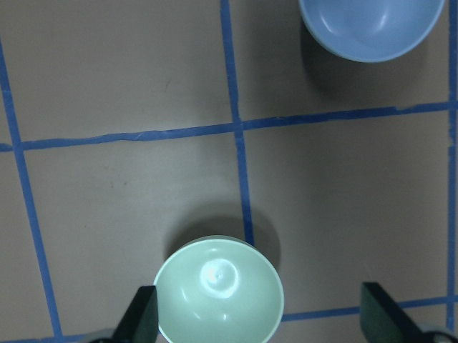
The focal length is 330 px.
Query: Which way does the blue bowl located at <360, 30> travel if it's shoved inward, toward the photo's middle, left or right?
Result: Left.
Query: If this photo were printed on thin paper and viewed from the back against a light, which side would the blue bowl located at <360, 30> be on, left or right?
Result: Left.
